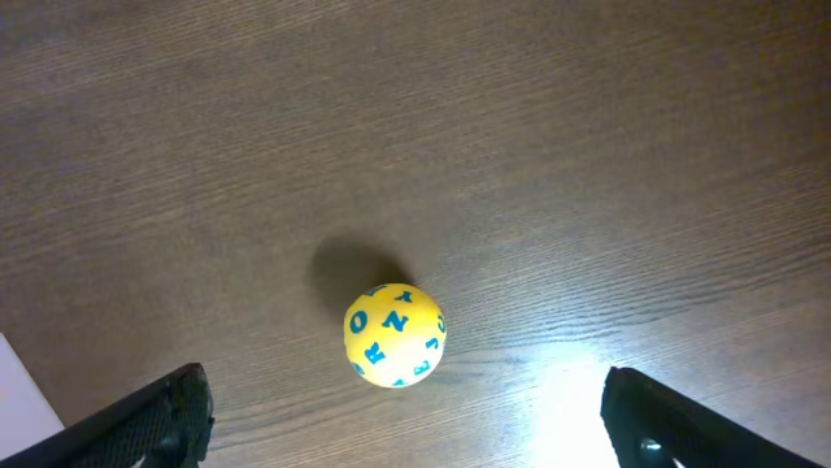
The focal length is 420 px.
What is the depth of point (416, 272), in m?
0.306
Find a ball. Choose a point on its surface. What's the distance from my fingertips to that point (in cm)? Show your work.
Where the fingertips would meet: at (410, 387), depth ≈ 9.5 cm
Ball: at (395, 334), depth ≈ 24.6 cm
Ahead = object depth − fingertip depth = 24.6 − 9.5 = 15.1 cm
Right of the fingertips ≈ -0.9 cm
Down from the fingertips ≈ 2.5 cm
Distance = √(ahead² + right² + down²) = √(15.1² + (-0.9)² + 2.5²) = 15.3 cm
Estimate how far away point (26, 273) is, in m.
0.287
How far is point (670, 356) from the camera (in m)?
0.329
